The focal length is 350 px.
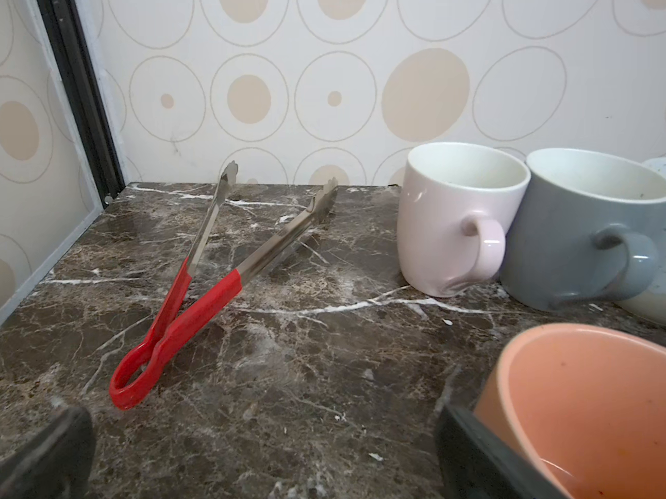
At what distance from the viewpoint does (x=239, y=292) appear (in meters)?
0.295

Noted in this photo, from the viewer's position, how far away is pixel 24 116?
1.035 ft

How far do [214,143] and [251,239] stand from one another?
0.606ft

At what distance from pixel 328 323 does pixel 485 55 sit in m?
0.362

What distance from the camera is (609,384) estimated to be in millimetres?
175

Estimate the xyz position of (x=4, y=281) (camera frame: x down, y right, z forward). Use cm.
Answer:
(3.2, -34.0, 30.3)

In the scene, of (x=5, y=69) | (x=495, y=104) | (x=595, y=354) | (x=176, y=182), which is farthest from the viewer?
(x=495, y=104)

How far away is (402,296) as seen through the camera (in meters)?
0.313

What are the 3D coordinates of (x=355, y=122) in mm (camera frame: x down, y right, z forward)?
(-159, 27, 467)

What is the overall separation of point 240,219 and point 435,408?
25.7 centimetres

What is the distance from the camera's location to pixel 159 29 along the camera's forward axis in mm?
377

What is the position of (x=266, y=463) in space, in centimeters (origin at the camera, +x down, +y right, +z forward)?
(11.2, -3.9, 19.7)

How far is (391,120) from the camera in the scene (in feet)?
1.541

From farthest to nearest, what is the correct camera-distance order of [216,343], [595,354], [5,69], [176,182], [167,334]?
[176,182] > [5,69] > [216,343] > [167,334] > [595,354]

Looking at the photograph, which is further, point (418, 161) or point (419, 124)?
point (419, 124)

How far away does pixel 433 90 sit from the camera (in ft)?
1.493

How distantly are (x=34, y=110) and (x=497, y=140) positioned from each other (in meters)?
0.575

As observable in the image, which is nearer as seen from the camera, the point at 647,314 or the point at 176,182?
the point at 647,314

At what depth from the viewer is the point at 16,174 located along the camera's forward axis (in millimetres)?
310

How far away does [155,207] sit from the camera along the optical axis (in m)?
0.391

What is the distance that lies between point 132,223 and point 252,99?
21.4cm

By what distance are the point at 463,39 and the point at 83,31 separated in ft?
1.494

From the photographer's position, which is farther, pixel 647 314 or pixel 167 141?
pixel 167 141
